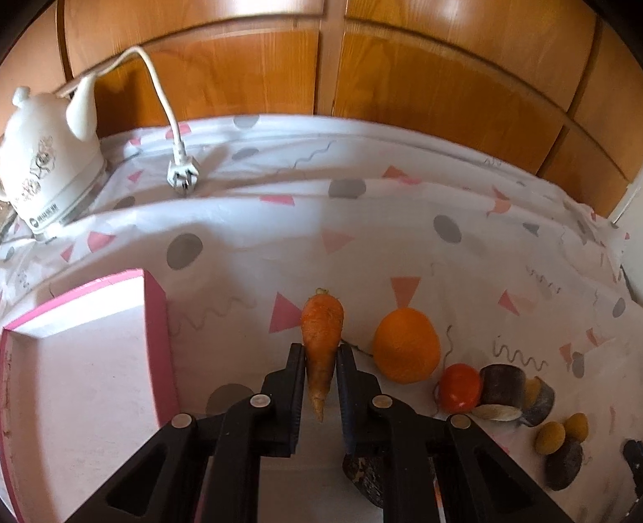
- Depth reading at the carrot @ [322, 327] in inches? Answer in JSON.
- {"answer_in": 4.6}
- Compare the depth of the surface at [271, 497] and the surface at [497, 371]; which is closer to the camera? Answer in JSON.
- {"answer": "surface at [271, 497]"}
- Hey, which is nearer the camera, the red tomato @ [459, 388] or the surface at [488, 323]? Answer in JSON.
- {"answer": "red tomato @ [459, 388]"}
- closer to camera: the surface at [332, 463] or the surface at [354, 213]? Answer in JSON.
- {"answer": "surface at [332, 463]"}
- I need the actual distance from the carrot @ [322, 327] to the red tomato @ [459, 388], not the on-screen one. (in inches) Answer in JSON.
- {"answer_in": 3.3}
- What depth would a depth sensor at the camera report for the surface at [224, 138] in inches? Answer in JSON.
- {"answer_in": 10.7}
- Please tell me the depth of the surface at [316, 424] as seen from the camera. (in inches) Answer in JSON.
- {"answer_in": 4.5}
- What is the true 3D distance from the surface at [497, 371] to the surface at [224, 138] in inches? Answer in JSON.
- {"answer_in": 13.6}
